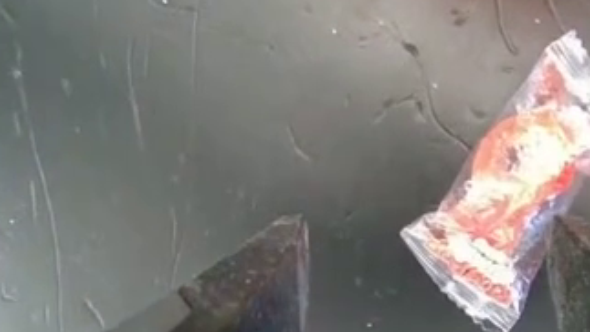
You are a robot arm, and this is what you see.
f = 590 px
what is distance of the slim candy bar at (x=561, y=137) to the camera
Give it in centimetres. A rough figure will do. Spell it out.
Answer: Fifteen centimetres
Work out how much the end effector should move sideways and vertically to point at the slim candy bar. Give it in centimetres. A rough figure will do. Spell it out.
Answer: Right four centimetres, up zero centimetres
